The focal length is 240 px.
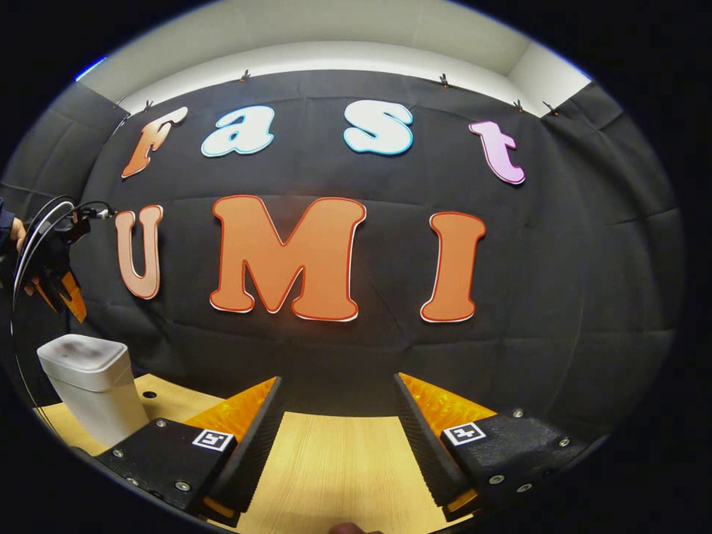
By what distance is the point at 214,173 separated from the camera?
1.623 ft

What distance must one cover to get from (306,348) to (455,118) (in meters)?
0.84

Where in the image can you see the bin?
(93,385)

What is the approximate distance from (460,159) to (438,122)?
0.15 metres

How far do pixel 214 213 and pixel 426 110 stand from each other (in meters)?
0.68

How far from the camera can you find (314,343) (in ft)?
1.71

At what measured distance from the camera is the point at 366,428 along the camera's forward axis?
54.0 centimetres

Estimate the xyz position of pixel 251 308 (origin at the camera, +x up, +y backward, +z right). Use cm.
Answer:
(-10.8, -50.0, -24.0)

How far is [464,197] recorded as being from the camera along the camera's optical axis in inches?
20.60

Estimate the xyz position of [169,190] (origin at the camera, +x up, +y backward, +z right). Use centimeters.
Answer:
(25.3, -48.3, -51.6)

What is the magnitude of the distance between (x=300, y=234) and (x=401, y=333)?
341 mm

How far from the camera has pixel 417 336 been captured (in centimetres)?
52.9

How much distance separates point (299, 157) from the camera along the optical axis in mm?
507

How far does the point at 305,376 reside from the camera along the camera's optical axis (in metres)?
0.54

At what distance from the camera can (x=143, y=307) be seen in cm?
48.6
